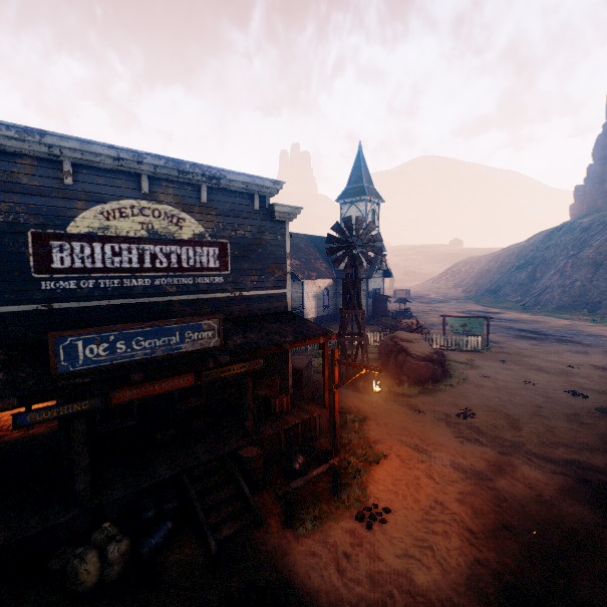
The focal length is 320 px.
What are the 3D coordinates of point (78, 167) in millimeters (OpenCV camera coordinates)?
(-5440, -3308, 7633)

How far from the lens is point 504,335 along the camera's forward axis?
27788mm

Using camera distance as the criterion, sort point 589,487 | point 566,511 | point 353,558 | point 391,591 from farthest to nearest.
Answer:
1. point 589,487
2. point 566,511
3. point 353,558
4. point 391,591

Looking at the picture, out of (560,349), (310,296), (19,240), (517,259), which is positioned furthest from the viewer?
(517,259)

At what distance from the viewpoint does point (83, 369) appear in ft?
20.7

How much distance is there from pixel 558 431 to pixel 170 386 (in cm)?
1302

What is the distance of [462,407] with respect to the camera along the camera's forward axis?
13.6 m

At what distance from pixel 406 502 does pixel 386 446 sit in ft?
8.28

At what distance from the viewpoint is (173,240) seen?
30.3 feet

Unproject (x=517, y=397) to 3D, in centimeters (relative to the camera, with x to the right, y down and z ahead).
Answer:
(952, 419, 1453)

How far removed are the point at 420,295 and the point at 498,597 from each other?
6425 cm

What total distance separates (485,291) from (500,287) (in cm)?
264

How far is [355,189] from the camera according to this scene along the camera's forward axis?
114 ft

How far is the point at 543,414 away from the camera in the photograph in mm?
12835

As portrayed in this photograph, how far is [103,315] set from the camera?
8199 mm

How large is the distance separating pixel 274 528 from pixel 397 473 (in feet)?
12.7

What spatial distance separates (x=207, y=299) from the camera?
32.9 feet

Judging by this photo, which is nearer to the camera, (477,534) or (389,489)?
(477,534)

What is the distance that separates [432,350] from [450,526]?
10646 mm

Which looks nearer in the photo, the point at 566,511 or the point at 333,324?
the point at 566,511

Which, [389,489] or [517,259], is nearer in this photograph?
[389,489]

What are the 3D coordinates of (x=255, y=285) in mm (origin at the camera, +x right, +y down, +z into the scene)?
(-1688, -643, 11201)

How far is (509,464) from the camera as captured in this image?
9.70 m
